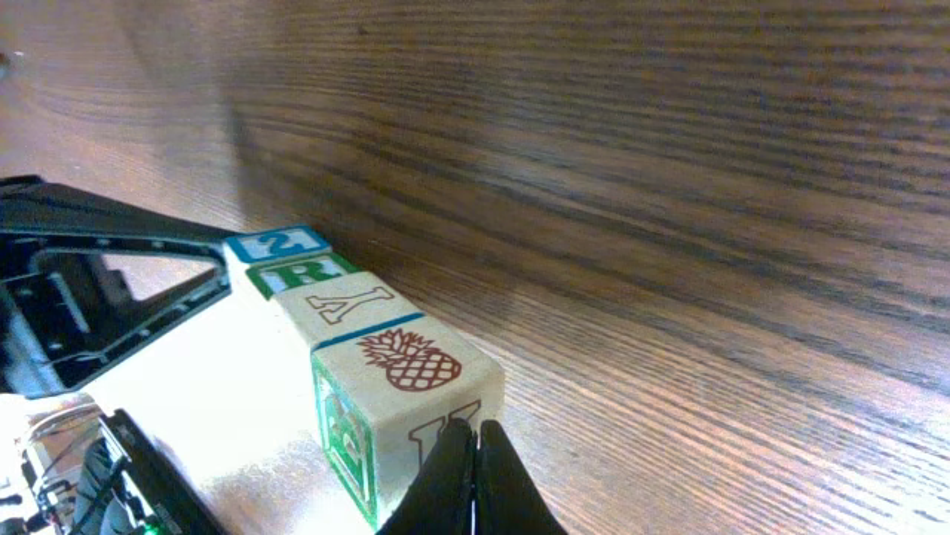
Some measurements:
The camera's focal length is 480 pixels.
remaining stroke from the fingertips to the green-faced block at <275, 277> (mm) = 55
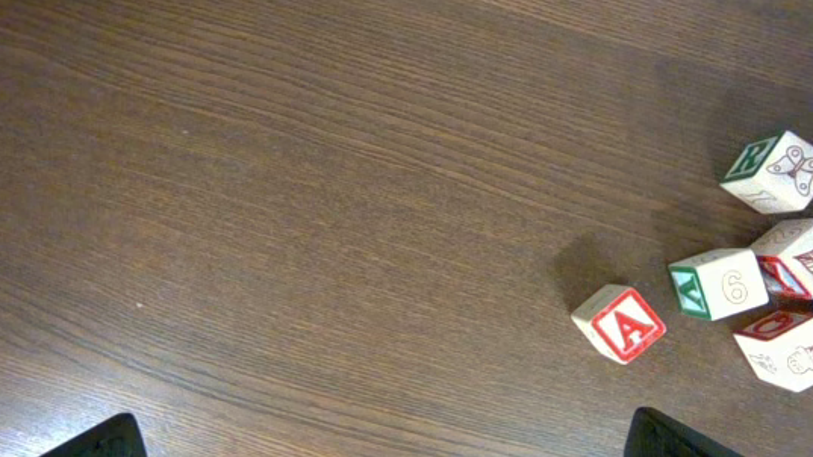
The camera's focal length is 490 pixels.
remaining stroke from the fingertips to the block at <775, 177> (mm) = 173
